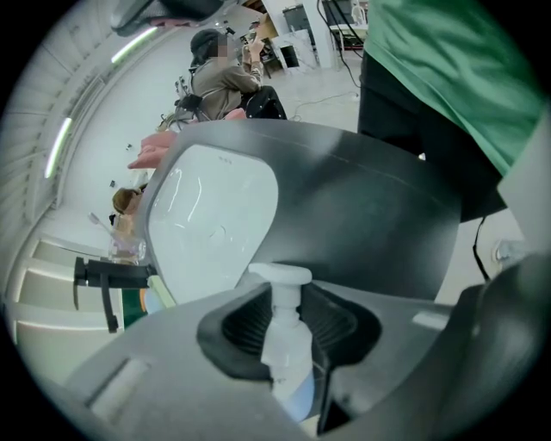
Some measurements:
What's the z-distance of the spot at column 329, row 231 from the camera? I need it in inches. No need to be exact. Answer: 5 in
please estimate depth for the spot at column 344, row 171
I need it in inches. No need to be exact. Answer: 5 in
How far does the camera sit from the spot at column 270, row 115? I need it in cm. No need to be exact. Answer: 86 cm
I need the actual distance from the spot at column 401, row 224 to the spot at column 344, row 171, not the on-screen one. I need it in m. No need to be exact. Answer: 0.07 m
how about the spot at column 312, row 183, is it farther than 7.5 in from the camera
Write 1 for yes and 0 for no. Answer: 0
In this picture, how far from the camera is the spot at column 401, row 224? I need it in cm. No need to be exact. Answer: 9 cm
